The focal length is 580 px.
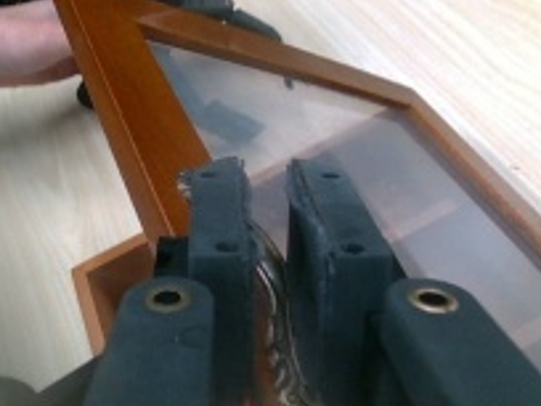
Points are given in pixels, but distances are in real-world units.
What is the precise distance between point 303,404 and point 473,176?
233 mm

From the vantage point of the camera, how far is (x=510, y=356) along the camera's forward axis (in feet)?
0.21

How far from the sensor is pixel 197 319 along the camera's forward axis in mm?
67

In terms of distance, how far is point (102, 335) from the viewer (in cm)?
26.5

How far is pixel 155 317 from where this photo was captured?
0.07 meters

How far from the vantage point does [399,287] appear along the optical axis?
0.252 ft

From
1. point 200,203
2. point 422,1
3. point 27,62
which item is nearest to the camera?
point 200,203

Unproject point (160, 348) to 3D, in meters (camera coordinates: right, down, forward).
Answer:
(-0.012, 0.016, 0.062)

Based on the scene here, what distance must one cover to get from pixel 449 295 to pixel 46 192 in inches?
14.53

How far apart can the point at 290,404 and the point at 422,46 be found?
35.7 cm

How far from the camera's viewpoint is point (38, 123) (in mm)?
439

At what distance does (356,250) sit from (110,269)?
0.23 meters

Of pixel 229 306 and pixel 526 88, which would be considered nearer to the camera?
pixel 229 306

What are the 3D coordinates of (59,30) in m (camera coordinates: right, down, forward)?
(-0.127, -0.104, 0.331)

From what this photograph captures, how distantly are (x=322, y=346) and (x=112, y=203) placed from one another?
317 mm

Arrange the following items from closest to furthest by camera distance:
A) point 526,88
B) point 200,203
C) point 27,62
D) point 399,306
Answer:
point 399,306, point 200,203, point 27,62, point 526,88

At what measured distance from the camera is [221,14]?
1.247 feet

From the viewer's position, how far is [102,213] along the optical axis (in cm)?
37.6

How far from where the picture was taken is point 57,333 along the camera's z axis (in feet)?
1.09

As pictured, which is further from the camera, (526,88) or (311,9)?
(311,9)

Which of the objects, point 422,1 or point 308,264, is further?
point 422,1

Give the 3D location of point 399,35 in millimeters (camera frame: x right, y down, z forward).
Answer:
(91, -120, 417)

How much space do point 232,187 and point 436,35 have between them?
0.35 m
